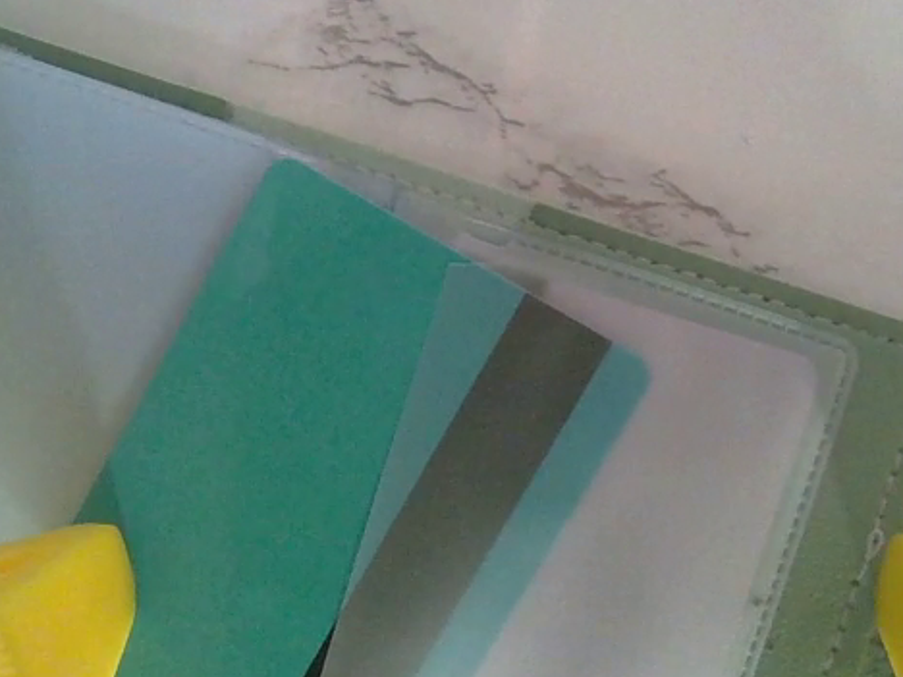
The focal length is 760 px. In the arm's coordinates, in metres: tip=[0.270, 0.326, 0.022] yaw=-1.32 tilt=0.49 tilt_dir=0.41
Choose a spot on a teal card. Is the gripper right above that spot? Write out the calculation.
Teal card: pixel (273, 446)
Where the gripper would land: (510, 563)
Gap right in the picture ≈ -0.029 m
Gap up in the picture ≈ 0.015 m
Picture right, in the arm's axes = (cos(yaw), sin(yaw)) = (cos(-1.32), sin(-1.32)) = (0.248, -0.969)
Picture up, in the arm's axes = (-sin(yaw), cos(yaw)) = (0.969, 0.248)
Move = gap right × picture right + gap up × picture up = -0.029 × (0.248, -0.969) + 0.015 × (0.969, 0.248) = (0.007, 0.032) m
New position = tip + move = (0.270, 0.326) + (0.007, 0.032) = (0.277, 0.358) m
Distance to move = √(0.007² + 0.032²) = 0.033 m
Lined up (within 0.02 m)? 0.033 ≥ 0.02, so no
